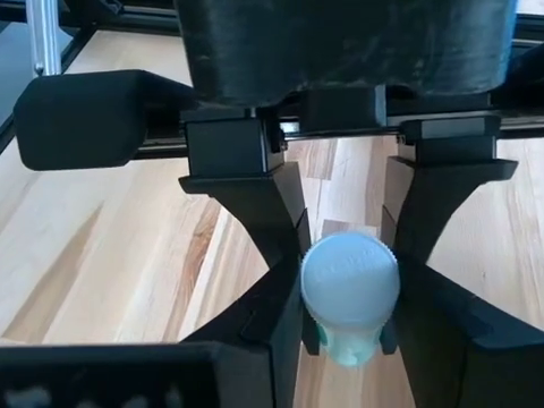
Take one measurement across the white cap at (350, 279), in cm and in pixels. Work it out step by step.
Real size ≈ 2.5 cm
Edge pixels: (350, 232), (350, 328)
Size in pixels = 328 − 232 = 96 px
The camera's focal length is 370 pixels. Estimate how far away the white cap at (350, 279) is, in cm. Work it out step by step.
Depth = focal length × real size ÷ size in pixels = 370 × 2.5 ÷ 96 = 9.6 cm
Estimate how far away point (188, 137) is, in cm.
9.8
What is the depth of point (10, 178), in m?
0.329
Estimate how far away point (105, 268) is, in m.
0.284
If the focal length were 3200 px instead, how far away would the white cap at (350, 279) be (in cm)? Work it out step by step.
Depth = focal length × real size ÷ size in pixels = 3200 × 2.5 ÷ 96 = 83.3 cm
